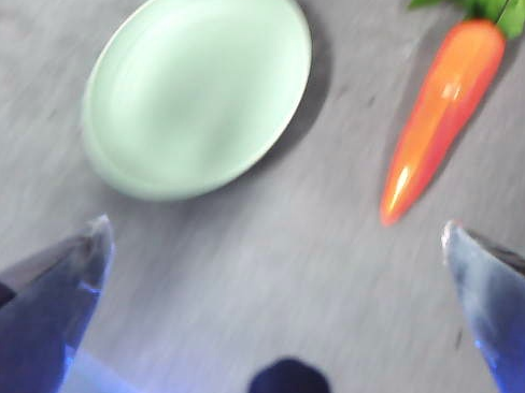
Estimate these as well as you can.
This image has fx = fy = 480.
Want the carrot closer to the image centre? Push it from which side, right or left? Return JSON.
Answer: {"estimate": "right"}
If each half of the frame held a separate inventory, which half's inventory, right or left, would contain the carrot? Return JSON.
Answer: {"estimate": "right"}
